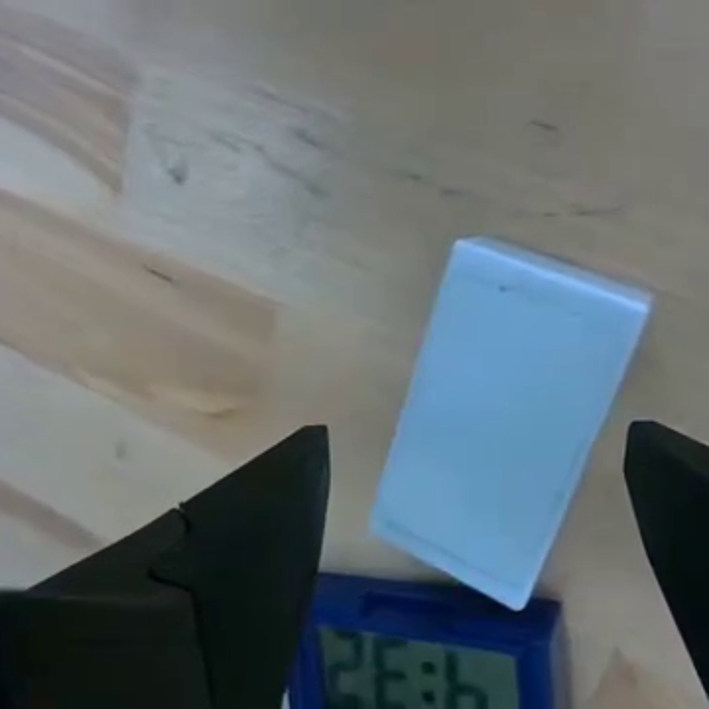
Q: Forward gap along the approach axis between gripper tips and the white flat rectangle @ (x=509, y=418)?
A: 0.6 centimetres
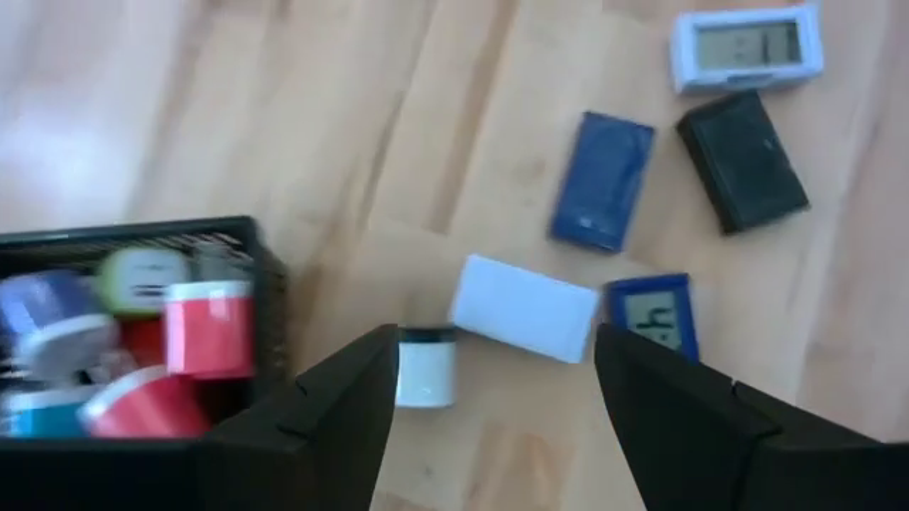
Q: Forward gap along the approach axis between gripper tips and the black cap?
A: 8.0 centimetres
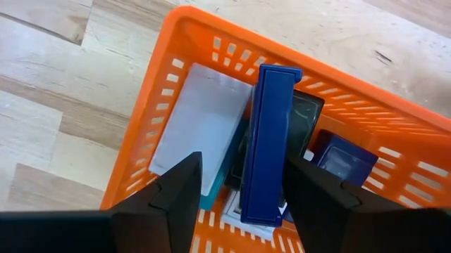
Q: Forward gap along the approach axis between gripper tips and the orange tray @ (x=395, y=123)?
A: 1.8 centimetres
